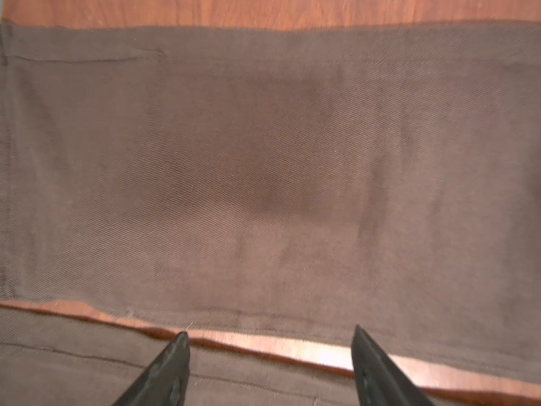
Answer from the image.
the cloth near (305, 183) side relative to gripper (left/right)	right
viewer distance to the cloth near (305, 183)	17.8 centimetres
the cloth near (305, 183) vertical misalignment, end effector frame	2.3 centimetres up
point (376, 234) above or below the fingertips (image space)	above
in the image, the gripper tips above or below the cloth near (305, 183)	below
